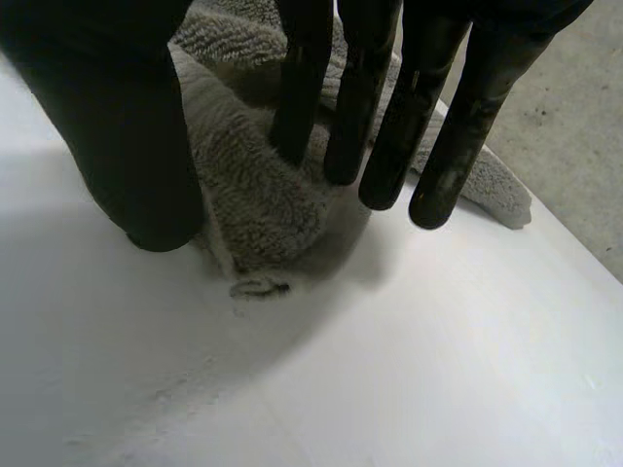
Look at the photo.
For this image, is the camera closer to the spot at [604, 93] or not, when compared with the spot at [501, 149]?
yes
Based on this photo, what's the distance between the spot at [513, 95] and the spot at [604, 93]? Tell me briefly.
99 millimeters
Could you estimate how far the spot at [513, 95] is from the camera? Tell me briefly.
Roughly 514 millimeters.
